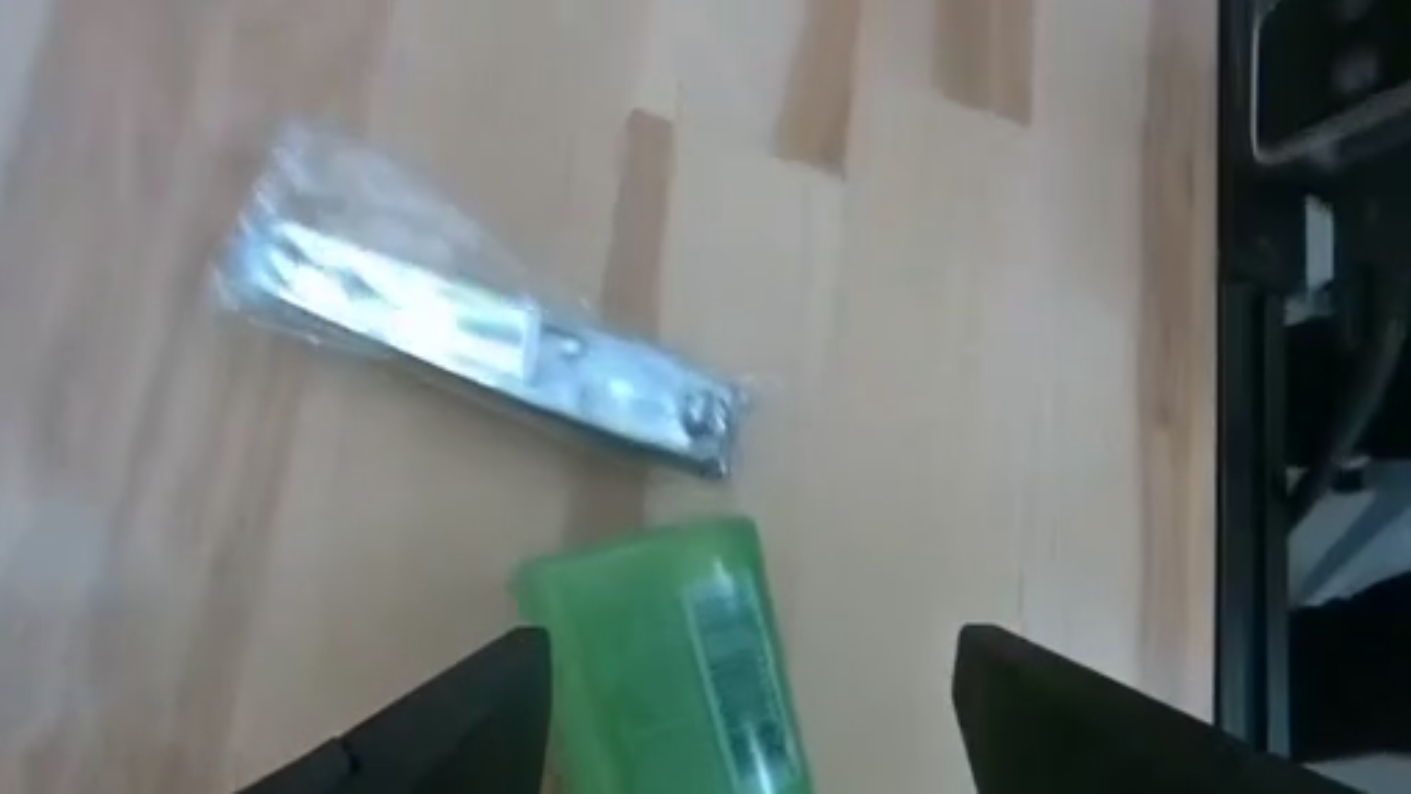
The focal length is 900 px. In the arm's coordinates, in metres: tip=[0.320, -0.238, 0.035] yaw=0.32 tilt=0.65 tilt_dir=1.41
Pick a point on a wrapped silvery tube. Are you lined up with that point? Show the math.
Wrapped silvery tube: pixel (488, 308)
Going straight down, the gripper lands at: (713, 668)
Gap right in the picture ≈ -0.032 m
Gap up in the picture ≈ 0.056 m
Picture right, in the arm's axes = (cos(yaw), sin(yaw)) = (cos(0.32), sin(0.32)) = (0.949, 0.315)
Picture up, in the arm's axes = (-sin(yaw), cos(yaw)) = (-0.315, 0.949)
Move = gap right × picture right + gap up × picture up = -0.032 × (0.949, 0.315) + 0.056 × (-0.315, 0.949) = (-0.048, 0.043) m
New position = tip + move = (0.320, -0.238) + (-0.048, 0.043) = (0.272, -0.195) m
Length of the move = √((-0.048)² + 0.043²) = 0.064 m
Lined up (within 0.02 m)? 0.064 ≥ 0.02, so no
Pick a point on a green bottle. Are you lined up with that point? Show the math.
Green bottle: pixel (693, 731)
Going straight down, the gripper lands at: (713, 668)
Gap right in the picture ≈ -0.003 m
Gap up in the picture ≈ -0.009 m
Picture right, in the arm's axes = (cos(yaw), sin(yaw)) = (cos(0.32), sin(0.32)) = (0.949, 0.315)
Picture up, in the arm's axes = (-sin(yaw), cos(yaw)) = (-0.315, 0.949)
Move = gap right × picture right + gap up × picture up = -0.003 × (0.949, 0.315) + (-0.009) × (-0.315, 0.949) = (0.000, -0.009) m
New position = tip + move = (0.320, -0.238) + (0.000, -0.009) = (0.320, -0.247) m
Length of the move = √(0.000² + (-0.009)²) = 0.009 m
Lined up (within 0.02 m)? 0.009 < 0.02, so yes
